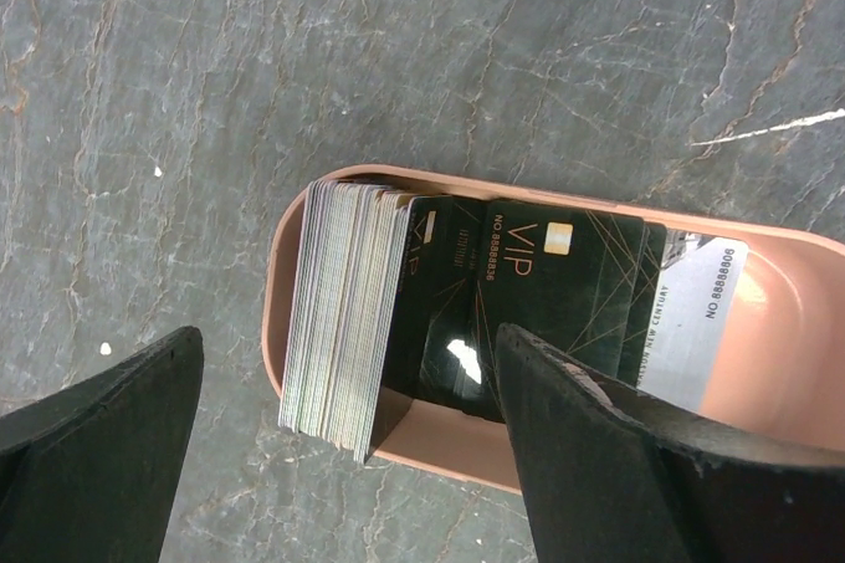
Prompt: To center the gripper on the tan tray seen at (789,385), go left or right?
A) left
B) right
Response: B

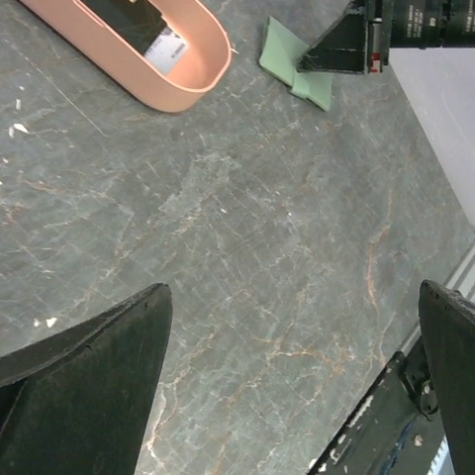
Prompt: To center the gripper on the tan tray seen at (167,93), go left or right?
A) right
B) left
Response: B

